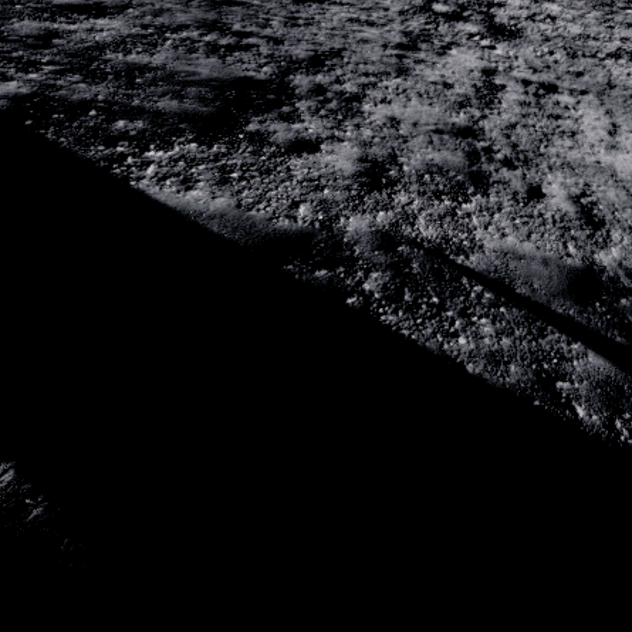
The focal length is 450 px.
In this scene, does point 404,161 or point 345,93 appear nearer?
point 404,161

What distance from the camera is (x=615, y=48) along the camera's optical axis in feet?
56.9

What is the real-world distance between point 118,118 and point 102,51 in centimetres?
224

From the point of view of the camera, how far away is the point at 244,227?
4452mm

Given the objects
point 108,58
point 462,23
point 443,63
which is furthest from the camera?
point 462,23

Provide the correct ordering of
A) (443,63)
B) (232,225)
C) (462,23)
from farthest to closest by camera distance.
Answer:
(462,23) → (443,63) → (232,225)

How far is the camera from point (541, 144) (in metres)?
9.25

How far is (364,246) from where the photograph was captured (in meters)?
4.80

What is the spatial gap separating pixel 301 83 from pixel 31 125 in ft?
14.7

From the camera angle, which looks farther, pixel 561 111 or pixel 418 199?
pixel 561 111

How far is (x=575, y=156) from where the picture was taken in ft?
30.8

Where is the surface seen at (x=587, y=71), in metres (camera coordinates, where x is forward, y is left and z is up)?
(14.83, -9.69, 8.75)

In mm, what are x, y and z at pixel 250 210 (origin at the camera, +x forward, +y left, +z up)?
(4702, 673, 1119)

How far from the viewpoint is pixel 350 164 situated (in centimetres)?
607

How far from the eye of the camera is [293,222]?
479 cm

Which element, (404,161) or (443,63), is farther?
(443,63)

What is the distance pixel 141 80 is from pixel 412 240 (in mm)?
4415

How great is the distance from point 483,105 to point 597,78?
8.68 metres

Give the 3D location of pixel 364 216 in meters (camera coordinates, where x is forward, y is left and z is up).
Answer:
(5.27, -0.58, 1.20)

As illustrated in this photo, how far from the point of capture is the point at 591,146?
1014cm

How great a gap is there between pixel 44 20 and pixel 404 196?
20.0 ft

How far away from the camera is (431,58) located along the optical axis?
10788 millimetres

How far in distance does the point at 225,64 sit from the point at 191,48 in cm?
66
